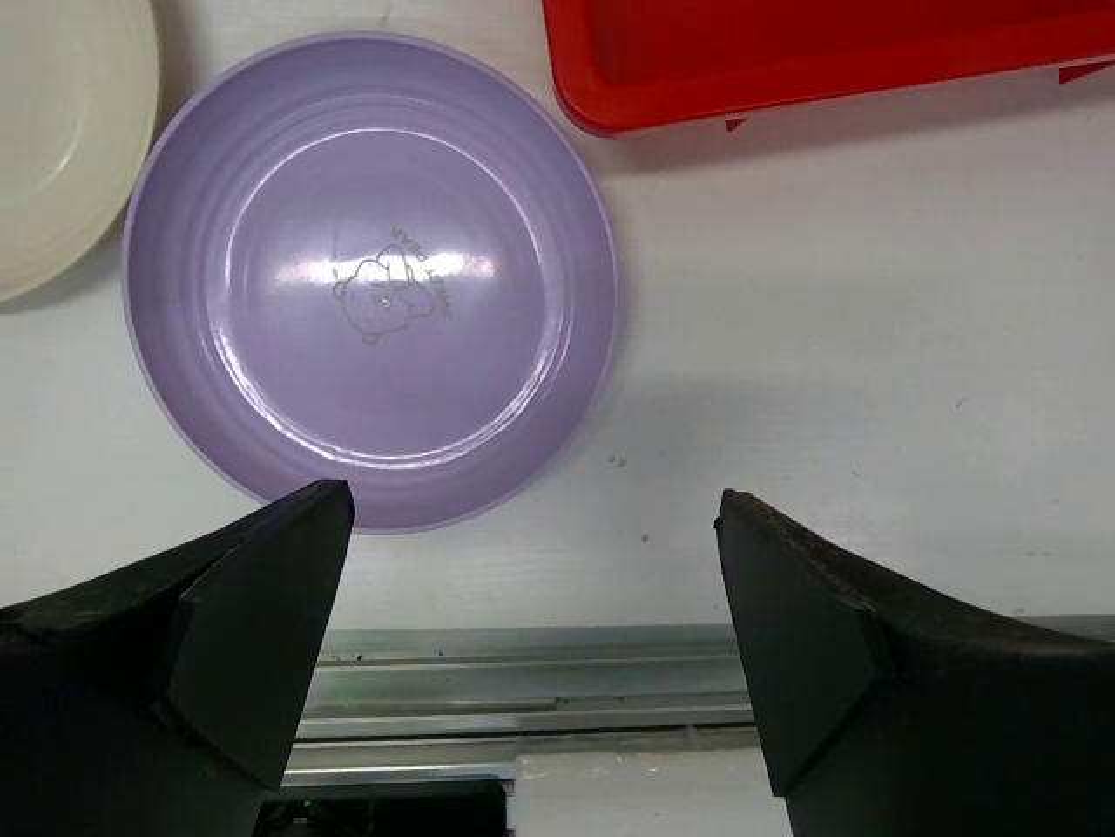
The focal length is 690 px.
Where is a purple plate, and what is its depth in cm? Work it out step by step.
Position in the image: (373, 283)
Endpoints: (132, 205), (610, 351)
Apparent span = √((610 − 132)² + (351 − 205)²) = 500 px
Real span ≈ 19.7 cm
Depth = focal length × real span ÷ apparent span = 690 × 19.7 ÷ 500 = 27.2 cm
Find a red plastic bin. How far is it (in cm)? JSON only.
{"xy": [636, 61], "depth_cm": 28.3}
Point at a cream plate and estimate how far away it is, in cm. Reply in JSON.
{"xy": [79, 60], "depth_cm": 27.5}
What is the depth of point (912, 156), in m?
0.30
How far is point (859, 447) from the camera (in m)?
0.32
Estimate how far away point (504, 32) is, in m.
0.28
